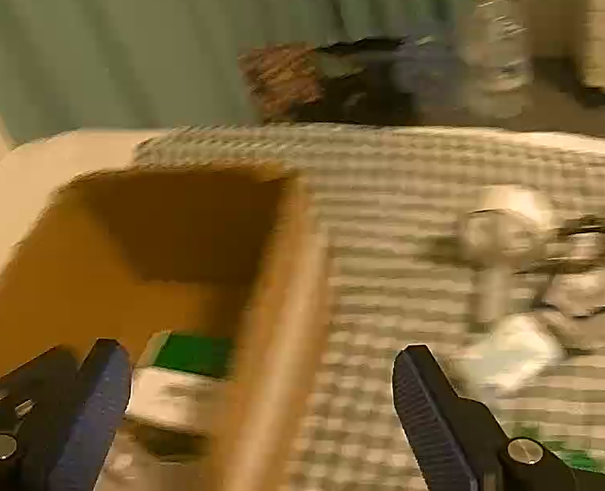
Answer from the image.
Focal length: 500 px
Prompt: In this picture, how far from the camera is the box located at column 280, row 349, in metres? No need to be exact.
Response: 0.29 m

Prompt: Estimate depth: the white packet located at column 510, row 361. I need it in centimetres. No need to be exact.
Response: 34 cm

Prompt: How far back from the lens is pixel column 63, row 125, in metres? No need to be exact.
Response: 0.94 m

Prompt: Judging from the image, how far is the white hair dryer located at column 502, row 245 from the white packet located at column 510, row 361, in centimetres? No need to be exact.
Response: 12 cm

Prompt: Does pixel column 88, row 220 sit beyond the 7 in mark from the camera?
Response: yes

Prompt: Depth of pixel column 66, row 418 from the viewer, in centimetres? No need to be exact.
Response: 8 cm

